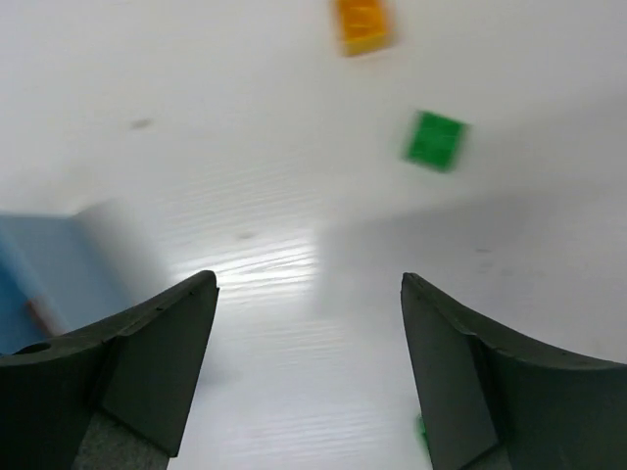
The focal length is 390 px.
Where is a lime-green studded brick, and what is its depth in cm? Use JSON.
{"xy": [436, 139], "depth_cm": 24.3}
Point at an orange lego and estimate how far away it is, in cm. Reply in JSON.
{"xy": [362, 19], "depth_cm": 25.4}
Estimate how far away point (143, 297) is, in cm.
29.7
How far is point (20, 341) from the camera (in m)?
0.279
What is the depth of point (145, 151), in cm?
29.5
